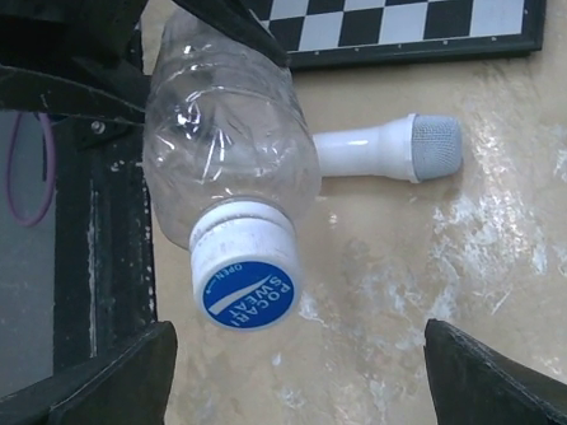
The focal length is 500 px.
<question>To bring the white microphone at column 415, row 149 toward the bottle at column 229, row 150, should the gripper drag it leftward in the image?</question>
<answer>Yes</answer>
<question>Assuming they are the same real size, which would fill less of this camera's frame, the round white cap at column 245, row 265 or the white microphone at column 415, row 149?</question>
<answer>The white microphone</answer>
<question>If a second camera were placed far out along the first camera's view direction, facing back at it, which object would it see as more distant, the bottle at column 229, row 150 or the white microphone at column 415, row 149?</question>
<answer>The bottle</answer>
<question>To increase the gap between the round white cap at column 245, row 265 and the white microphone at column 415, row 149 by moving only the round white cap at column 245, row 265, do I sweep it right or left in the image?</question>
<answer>Left</answer>
